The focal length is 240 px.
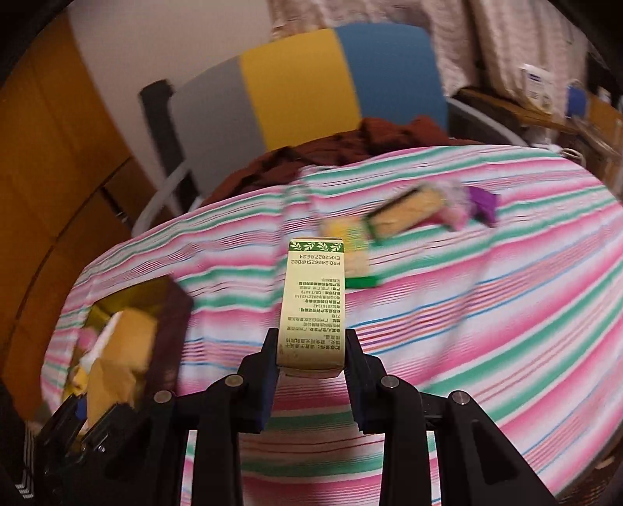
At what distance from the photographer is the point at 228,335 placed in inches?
9.64

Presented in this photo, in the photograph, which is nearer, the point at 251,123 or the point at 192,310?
the point at 192,310

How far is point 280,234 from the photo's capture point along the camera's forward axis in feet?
1.087

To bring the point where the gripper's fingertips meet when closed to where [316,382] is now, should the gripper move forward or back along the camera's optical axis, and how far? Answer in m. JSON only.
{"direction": "forward", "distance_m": 0.061}

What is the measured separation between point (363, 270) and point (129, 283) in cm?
44.8

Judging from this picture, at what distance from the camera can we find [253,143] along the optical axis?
81.2 centimetres

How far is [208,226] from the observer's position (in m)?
0.404

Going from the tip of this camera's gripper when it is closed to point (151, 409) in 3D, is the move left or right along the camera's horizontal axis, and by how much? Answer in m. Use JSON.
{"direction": "left", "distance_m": 0.053}

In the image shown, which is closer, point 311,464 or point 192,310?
point 311,464

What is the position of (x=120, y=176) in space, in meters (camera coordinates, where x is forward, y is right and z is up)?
(0.918, -1.025, 0.522)

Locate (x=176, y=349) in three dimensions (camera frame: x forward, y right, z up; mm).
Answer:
(238, -154, -89)

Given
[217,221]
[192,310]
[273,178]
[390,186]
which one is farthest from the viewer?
[273,178]

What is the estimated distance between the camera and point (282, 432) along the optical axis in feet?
0.552

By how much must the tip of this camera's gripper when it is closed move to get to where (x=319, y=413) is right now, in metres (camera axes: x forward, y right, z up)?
(0.043, 0.007, -0.079)

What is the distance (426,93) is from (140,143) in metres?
1.470

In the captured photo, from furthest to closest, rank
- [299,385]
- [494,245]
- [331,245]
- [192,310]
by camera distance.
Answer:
[192,310]
[494,245]
[299,385]
[331,245]

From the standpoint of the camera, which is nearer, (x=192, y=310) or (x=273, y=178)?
(x=192, y=310)

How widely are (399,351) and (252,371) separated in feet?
0.479

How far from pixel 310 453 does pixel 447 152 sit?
485mm

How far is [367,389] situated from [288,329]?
44mm

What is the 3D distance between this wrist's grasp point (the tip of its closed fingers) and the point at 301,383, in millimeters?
87

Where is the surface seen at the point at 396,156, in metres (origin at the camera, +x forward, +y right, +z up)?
(0.372, 0.154, 0.207)

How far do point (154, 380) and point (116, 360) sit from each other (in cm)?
4.7

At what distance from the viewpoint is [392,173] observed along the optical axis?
0.353 meters

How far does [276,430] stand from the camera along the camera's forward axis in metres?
0.171

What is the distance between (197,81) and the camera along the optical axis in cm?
65.1

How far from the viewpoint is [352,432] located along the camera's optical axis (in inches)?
6.10
